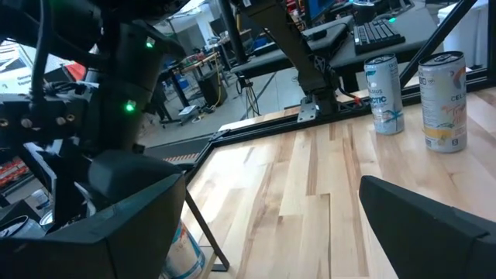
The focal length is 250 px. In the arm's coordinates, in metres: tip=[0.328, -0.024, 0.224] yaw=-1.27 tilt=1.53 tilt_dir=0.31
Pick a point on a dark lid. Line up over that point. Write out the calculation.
Dark lid: at (442, 58)
Going straight down, the gripper lands: below the picture
Offset right in the picture ~ 0.280 m
Offset up in the picture ~ 0.307 m
Picture right, in the arm's axes = (cos(yaw), sin(yaw)) = (cos(-1.27), sin(-1.27)) = (0.296, -0.955)
Picture up, in the arm's axes = (-sin(yaw), cos(yaw)) = (0.955, 0.296)
Move = offset right * picture right + offset up * picture up = 0.280 * (0.296, -0.955) + 0.307 * (0.955, 0.296) = (0.376, -0.177) m
Target = tip + move = (0.328, -0.024) + (0.376, -0.177) = (0.704, -0.201) m
Length of the move = sqrt(0.376**2 + (-0.177)**2) = 0.416 m
Lined up before the move (within 0.02 m)? 0.416 >= 0.02, so no
